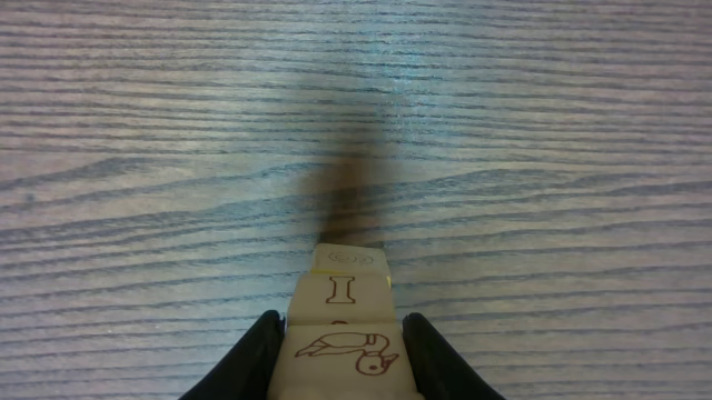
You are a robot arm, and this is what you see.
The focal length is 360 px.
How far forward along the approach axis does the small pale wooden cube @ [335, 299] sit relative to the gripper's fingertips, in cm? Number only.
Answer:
1.3
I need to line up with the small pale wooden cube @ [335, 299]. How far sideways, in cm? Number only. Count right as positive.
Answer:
-0.5
